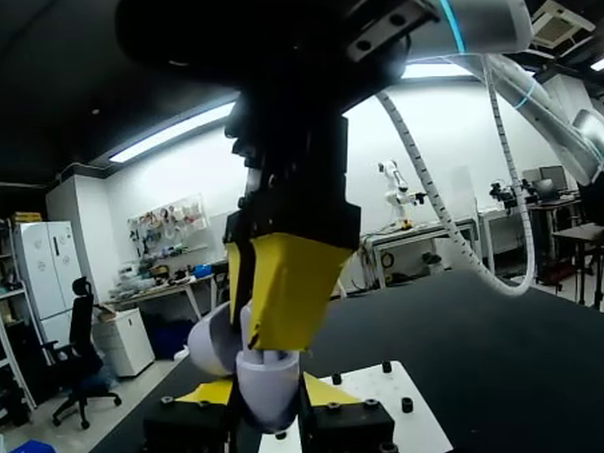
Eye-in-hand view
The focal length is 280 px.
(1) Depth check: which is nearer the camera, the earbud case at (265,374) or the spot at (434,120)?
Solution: The earbud case at (265,374) is nearer.
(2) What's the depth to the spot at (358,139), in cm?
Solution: 308.0 centimeters.
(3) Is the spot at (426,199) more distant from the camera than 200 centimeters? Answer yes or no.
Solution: yes
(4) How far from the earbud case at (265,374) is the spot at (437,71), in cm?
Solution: Just about 360.4 centimeters.
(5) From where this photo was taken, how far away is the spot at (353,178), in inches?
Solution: About 121.1 inches.
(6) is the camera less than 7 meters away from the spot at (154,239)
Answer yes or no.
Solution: yes
